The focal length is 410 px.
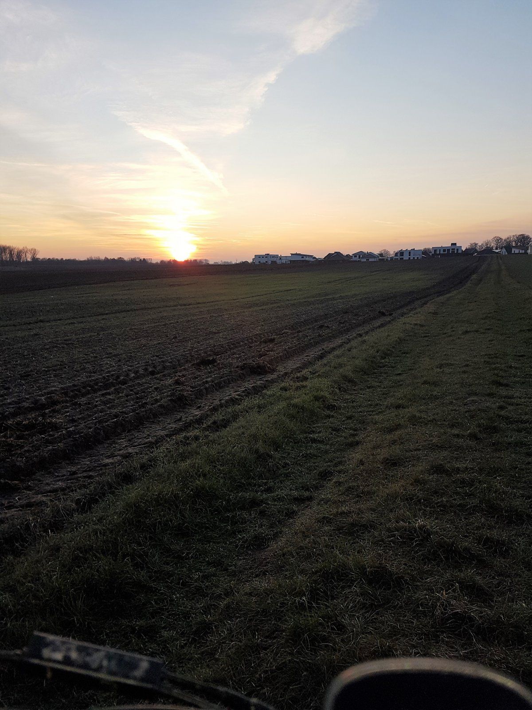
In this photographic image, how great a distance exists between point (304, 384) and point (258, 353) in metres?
4.69

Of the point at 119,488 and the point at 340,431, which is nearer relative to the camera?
the point at 119,488

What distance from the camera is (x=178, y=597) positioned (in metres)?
4.21

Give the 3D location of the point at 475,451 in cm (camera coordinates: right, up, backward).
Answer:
(352, -161, -696)

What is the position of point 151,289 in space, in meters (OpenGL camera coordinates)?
(-13.09, 7.42, -47.38)

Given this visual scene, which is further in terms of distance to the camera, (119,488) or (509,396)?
(509,396)

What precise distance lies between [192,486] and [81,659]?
3915 mm

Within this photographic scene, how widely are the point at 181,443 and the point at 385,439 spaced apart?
12.7 feet

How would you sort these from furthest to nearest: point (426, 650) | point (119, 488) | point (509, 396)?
point (509, 396) → point (119, 488) → point (426, 650)

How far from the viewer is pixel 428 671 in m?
1.88

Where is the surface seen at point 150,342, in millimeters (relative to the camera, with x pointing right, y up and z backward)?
(-4969, 525, -17844)

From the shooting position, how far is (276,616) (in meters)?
3.84

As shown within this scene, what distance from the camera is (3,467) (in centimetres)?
704

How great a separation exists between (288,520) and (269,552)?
28.1 inches

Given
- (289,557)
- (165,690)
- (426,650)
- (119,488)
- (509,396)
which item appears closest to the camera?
(165,690)

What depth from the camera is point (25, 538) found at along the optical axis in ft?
17.2

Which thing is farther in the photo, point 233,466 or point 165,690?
point 233,466

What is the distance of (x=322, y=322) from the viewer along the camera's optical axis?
23.3 m

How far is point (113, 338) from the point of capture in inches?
750

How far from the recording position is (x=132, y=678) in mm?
2018

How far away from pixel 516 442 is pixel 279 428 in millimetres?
4276

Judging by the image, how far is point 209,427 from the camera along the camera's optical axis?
8.81m

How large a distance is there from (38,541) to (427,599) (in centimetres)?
447
